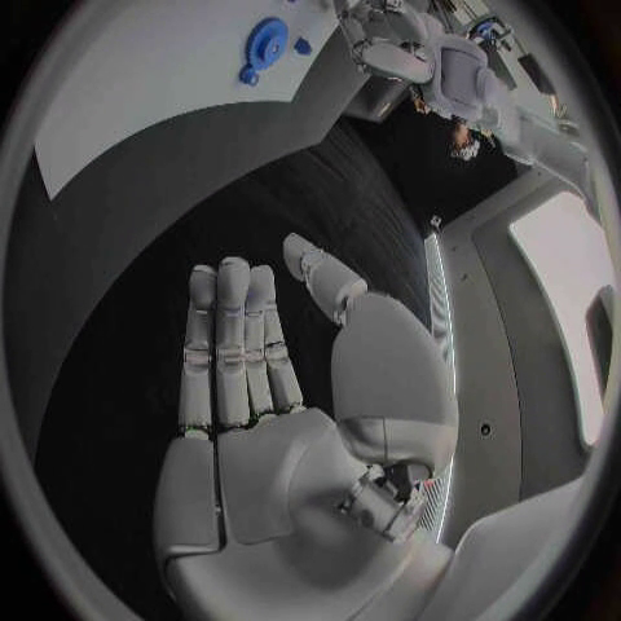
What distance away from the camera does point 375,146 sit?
80.80 inches

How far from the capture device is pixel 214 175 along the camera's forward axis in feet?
0.848

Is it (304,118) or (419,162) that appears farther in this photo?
(419,162)

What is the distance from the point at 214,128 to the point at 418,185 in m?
3.143

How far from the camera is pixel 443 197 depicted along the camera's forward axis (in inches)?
83.65

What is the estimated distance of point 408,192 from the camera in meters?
2.319

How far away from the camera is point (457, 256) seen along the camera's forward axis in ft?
6.664

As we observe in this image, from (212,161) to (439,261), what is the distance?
3.153m

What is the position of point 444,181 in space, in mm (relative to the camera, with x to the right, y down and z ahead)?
(2217, -1636, 1968)

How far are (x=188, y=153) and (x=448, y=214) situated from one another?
356.3 cm

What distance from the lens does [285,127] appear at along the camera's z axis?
13.08 inches

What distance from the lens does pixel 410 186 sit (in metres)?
2.257

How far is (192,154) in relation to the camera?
17.4 centimetres

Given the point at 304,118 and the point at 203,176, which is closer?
the point at 203,176

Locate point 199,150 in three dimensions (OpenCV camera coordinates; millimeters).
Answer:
(-152, -183, 182)

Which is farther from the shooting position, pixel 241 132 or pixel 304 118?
pixel 304 118

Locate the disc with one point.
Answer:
(268, 43)

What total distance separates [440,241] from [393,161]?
1.358 m
